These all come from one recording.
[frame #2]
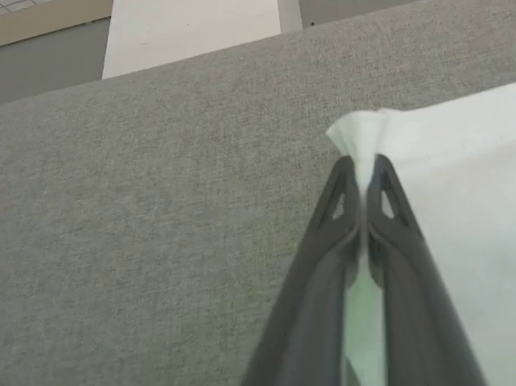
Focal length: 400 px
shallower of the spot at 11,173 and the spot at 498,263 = the spot at 498,263
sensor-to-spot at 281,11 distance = 48 centimetres
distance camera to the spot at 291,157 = 15 centimetres
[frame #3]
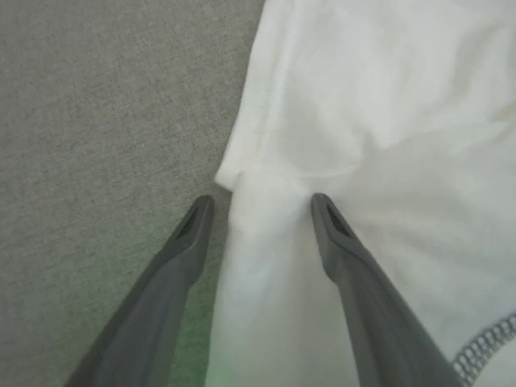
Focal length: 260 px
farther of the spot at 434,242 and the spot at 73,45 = the spot at 73,45
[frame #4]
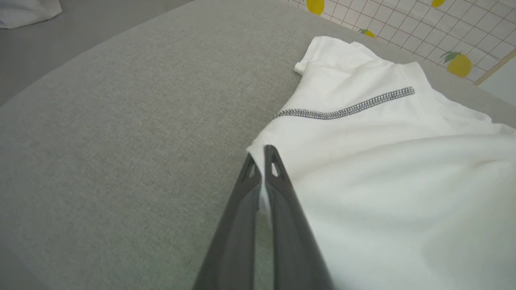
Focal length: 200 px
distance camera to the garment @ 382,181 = 17 centimetres
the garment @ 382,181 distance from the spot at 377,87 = 12 centimetres
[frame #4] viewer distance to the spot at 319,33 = 33 centimetres
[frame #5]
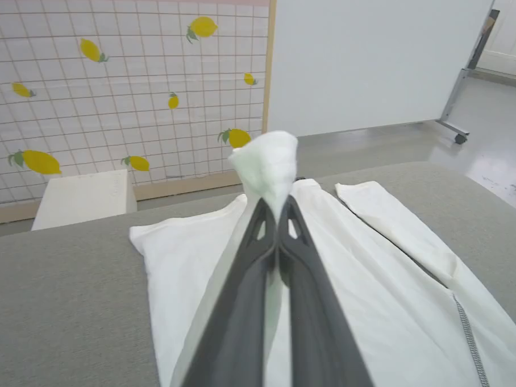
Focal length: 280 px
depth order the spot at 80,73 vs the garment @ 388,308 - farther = the spot at 80,73
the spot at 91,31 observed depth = 67 centimetres
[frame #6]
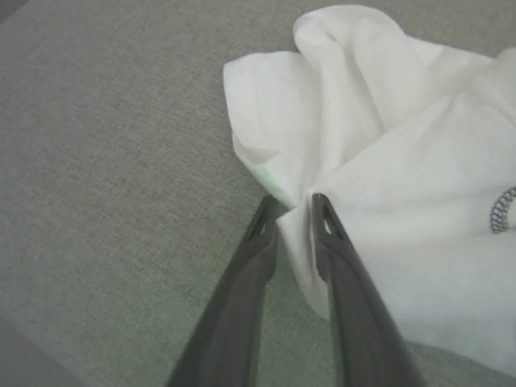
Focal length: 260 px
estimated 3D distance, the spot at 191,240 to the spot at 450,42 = 20 centimetres
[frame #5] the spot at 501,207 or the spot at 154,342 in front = the spot at 154,342
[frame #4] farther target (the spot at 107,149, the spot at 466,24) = the spot at 466,24
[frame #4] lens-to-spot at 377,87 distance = 23 centimetres
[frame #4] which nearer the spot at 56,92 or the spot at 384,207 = the spot at 384,207
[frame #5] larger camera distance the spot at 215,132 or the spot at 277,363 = the spot at 215,132
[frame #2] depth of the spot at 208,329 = 14 centimetres
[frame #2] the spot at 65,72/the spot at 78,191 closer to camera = the spot at 78,191
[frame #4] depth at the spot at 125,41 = 26 centimetres
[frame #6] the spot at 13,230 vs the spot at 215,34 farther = the spot at 215,34
